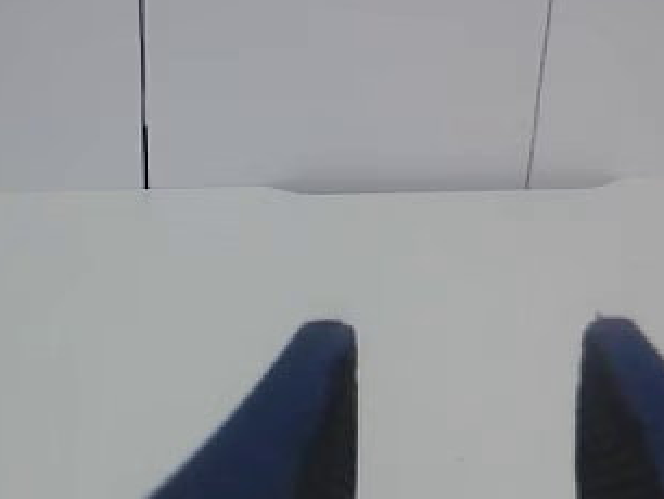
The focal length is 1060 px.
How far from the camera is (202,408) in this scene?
2.452 ft

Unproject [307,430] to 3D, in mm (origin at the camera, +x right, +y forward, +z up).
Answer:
(-2, 96, -15)

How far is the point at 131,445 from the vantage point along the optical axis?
714 millimetres

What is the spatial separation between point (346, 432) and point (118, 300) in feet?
2.518

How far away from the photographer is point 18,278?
0.884 m

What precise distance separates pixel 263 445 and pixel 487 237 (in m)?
0.882

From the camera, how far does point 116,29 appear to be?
0.925m

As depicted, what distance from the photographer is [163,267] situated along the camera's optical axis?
0.904 meters

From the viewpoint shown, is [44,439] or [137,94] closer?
[44,439]

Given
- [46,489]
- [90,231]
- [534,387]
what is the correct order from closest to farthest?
[46,489]
[534,387]
[90,231]

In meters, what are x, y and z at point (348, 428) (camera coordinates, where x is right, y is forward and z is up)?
(0.002, 0.112, -0.018)

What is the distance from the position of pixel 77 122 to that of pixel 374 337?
0.347 m

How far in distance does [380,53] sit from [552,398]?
365mm

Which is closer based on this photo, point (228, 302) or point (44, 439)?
point (44, 439)

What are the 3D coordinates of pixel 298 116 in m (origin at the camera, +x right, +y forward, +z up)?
(-0.032, 0.990, 0.123)

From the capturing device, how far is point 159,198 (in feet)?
3.313

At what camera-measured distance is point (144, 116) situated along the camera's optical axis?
973 millimetres

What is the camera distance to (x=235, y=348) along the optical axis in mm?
807

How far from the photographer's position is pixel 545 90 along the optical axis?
100.2 cm

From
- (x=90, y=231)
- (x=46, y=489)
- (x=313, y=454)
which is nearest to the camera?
(x=313, y=454)

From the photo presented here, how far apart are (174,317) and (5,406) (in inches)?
5.51

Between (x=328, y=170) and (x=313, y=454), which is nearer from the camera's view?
(x=313, y=454)

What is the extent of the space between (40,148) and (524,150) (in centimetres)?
45.0
